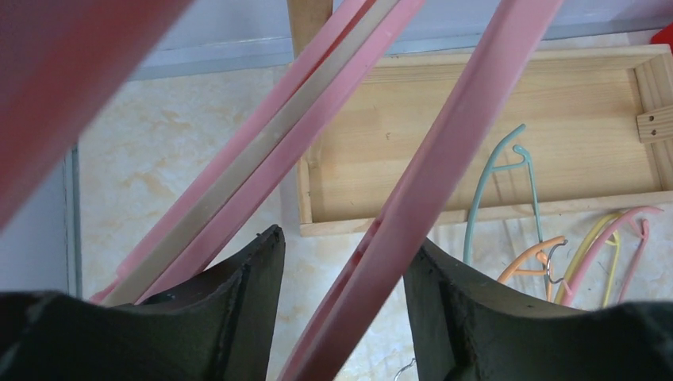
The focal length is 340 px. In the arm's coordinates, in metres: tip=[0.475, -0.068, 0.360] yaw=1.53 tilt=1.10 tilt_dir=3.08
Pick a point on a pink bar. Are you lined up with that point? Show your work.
Pink bar: at (374, 269)
Spot straight below the gripper: (334, 259)
Error right in the image ≈ 0.008 m
Error up in the image ≈ -0.015 m
Image right, in the arm's axes = (cos(yaw), sin(yaw)) = (cos(1.53), sin(1.53)) = (0.041, 0.999)
Image up, in the arm's axes = (-sin(yaw), cos(yaw)) = (-0.999, 0.041)
Move = error right × image right + error up × image up = 0.008 × (0.041, 0.999) + (-0.015) × (-0.999, 0.041) = (0.015, 0.007) m
Goal = tip + move = (0.475, -0.068) + (0.015, 0.007) = (0.490, -0.061) m
Distance to move = √(0.015² + 0.007²) = 0.017 m
Lined up (within 0.02 m)? 0.017 < 0.02, so yes
